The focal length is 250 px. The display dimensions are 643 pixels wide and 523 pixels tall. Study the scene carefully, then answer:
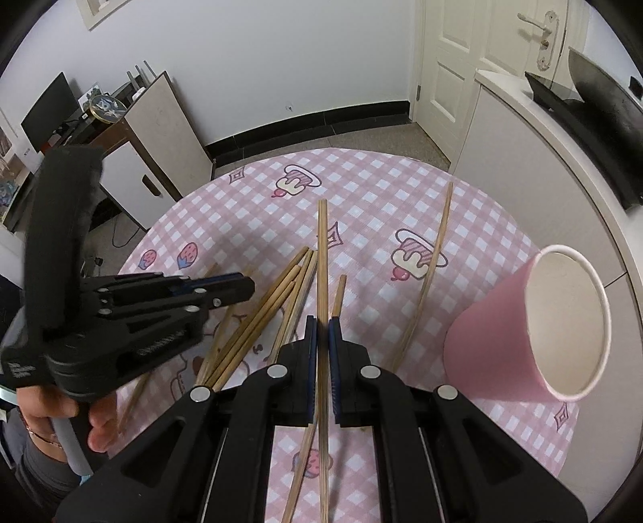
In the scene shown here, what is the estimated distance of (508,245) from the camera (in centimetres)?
19.9

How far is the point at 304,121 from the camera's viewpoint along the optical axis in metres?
1.374

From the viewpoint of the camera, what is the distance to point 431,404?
0.209 feet

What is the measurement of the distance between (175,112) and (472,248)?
1.362 meters

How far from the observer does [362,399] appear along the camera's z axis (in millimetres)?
71

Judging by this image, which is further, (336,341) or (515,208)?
(515,208)

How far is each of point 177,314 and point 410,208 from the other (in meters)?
0.218

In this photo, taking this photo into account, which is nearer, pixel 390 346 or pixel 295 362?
pixel 295 362

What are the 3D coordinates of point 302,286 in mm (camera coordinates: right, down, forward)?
(-15, 20, 204)

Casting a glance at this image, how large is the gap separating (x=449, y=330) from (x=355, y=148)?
1331 mm

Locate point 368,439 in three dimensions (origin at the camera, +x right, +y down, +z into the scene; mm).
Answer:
(36, 131, 148)

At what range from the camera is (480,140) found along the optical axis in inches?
14.03

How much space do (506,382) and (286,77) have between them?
4.951 ft

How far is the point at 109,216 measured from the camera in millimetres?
1391

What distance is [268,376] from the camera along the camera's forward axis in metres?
0.075

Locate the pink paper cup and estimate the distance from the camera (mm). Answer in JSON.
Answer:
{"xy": [502, 342], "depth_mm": 89}

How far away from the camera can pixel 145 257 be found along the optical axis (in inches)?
9.85

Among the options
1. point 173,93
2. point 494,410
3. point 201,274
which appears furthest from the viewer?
point 173,93
